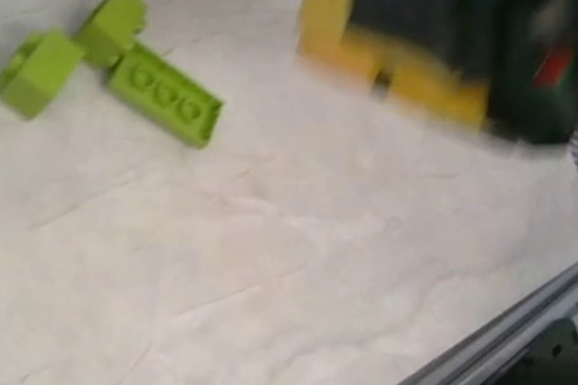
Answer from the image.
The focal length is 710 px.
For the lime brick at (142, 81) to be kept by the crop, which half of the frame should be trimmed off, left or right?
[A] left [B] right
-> B
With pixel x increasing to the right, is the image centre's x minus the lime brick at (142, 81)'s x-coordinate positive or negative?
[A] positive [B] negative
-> A
